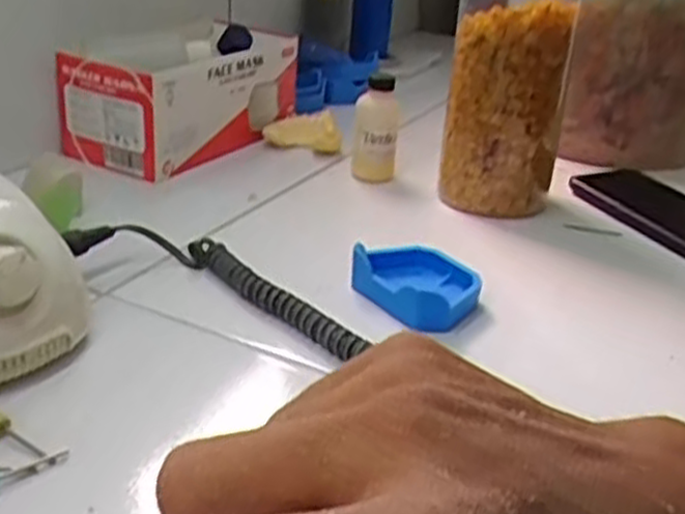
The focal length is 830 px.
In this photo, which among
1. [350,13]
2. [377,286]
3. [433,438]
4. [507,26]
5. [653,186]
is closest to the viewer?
[433,438]

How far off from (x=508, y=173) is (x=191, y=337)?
282 mm

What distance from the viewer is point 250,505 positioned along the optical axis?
0.597 feet

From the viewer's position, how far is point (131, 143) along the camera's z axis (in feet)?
2.13

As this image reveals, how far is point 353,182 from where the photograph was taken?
687 millimetres

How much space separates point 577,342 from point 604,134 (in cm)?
24.0

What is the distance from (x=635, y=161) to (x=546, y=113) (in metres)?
0.24

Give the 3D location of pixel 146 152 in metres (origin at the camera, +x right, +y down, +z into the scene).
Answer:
(-0.152, -0.081, 0.644)

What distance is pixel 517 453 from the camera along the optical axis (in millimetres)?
186

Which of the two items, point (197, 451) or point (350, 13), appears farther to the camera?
point (350, 13)

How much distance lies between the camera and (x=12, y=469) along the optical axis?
351mm

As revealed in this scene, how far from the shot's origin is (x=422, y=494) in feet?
0.55

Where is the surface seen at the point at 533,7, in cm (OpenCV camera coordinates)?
(13.1, -17.1, 56.7)

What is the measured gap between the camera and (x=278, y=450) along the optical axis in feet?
0.60

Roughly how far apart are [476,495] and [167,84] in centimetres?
51.9

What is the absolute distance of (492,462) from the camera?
0.589 ft

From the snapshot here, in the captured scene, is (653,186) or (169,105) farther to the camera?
(653,186)

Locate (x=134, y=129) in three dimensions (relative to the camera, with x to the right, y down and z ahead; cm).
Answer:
(-16.0, -9.9, 63.9)

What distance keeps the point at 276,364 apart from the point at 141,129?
11.02 inches

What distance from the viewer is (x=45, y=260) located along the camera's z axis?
1.365 ft

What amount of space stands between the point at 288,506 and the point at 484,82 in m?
0.47

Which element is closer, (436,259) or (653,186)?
(436,259)

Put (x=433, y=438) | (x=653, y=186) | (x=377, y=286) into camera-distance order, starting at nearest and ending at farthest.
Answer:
(x=433, y=438) → (x=377, y=286) → (x=653, y=186)
